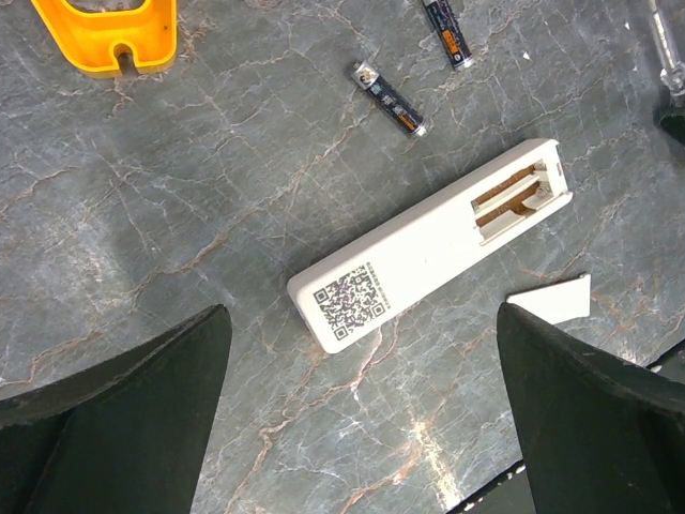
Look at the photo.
Q: So how far is point [50, 473] from point [402, 470]?
a) 21.9 centimetres
b) 11.5 centimetres
A: a
Q: Checking: how far is point [402, 470] from my camera right now?
a) 45.6 centimetres
b) 25.3 centimetres
A: b
Q: From the camera's point of view, is point [77, 454] or point [295, 39] farther away?
a) point [295, 39]
b) point [77, 454]
A: a
